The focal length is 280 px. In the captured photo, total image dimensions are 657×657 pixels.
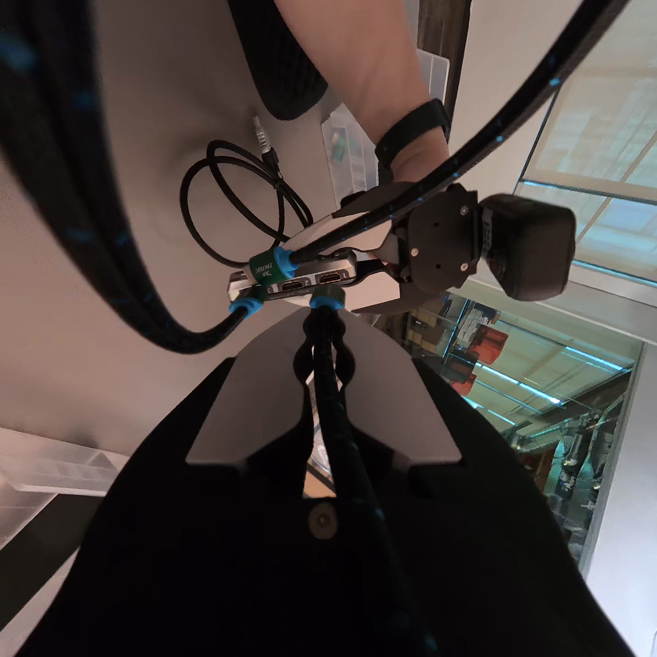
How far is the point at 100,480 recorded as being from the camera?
27.9 cm

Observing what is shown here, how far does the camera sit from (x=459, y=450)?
2.60 inches

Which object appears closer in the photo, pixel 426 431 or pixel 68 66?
pixel 68 66

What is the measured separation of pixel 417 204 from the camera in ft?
0.321

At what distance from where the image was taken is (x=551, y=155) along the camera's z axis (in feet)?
7.653

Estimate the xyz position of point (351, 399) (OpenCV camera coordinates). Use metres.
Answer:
(0.007, 0.020, 0.080)

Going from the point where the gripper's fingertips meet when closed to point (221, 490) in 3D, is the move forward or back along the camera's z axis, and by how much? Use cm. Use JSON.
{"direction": "back", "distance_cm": 8.6}

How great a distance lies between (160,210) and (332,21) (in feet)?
0.740

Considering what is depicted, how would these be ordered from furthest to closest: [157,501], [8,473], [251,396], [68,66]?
[8,473] → [251,396] → [157,501] → [68,66]

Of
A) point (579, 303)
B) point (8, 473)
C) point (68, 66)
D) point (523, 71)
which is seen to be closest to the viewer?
point (68, 66)

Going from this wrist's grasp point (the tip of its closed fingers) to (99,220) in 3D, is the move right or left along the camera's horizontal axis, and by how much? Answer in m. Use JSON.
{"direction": "left", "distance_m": 0.029}

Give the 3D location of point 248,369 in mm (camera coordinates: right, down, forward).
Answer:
(-26, 14, 91)

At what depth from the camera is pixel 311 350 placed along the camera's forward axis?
106mm

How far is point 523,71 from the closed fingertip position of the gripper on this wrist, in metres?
3.001

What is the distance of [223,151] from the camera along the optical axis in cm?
31.0

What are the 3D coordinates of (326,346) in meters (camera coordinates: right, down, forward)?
(-0.001, 0.007, 0.110)

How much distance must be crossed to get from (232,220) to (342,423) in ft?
1.161

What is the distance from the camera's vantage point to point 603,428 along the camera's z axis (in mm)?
3126

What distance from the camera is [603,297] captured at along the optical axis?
283.5 cm

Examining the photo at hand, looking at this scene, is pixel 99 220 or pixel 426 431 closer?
pixel 99 220

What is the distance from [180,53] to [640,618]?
3468 millimetres

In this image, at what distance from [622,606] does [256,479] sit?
3.272 metres

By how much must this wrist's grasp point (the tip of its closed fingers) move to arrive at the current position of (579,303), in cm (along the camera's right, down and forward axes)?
(260.1, -25.6, 270.6)

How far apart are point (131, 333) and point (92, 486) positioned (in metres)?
0.153

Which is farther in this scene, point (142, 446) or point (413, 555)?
point (142, 446)

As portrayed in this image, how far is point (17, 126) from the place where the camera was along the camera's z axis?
3.0 cm

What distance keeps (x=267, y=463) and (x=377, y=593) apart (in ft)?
0.111
